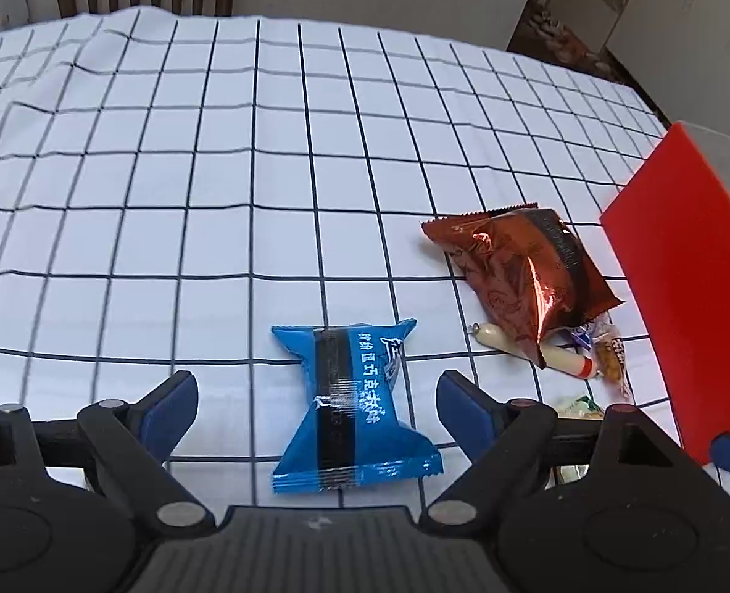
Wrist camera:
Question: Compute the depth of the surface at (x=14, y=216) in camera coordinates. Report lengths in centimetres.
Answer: approximately 21.6cm

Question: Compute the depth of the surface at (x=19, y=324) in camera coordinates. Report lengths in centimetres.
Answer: approximately 18.9cm

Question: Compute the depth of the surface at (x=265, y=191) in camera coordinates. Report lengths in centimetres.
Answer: approximately 26.6cm

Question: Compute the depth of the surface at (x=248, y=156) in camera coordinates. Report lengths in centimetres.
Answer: approximately 27.7cm

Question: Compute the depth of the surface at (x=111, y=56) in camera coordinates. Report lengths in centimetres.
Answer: approximately 29.7cm

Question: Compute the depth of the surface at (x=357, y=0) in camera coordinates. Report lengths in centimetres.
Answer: approximately 95.3cm

